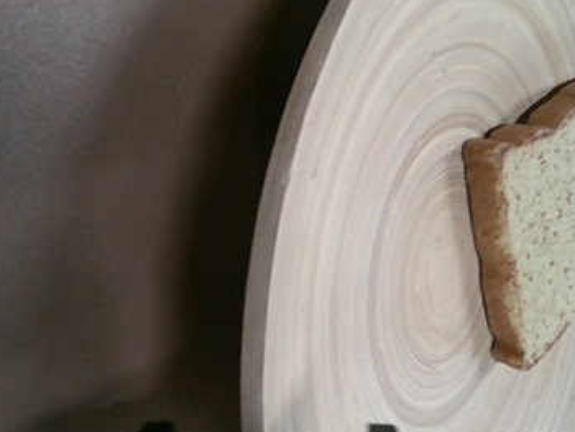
In camera coordinates, point [342, 281] has a depth of 201 millimetres.
The offset in depth of point [367, 81] relative to point [18, 27] is 44 millimetres.
The direct distance between point [18, 27] and point [360, 33] works out to 81 millimetres.
From the camera's viewpoint, the farther of point [61, 217] and point [457, 132] is point [457, 132].
The distance from point [367, 81] to point [457, 132] is 91 millimetres.
Of the two, point [360, 33] and point [25, 214], the farther is point [360, 33].
